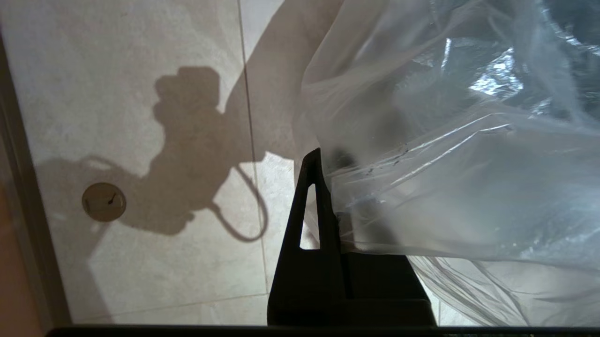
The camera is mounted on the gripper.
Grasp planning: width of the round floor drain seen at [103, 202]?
6.1 cm
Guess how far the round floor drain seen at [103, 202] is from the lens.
44.5 cm
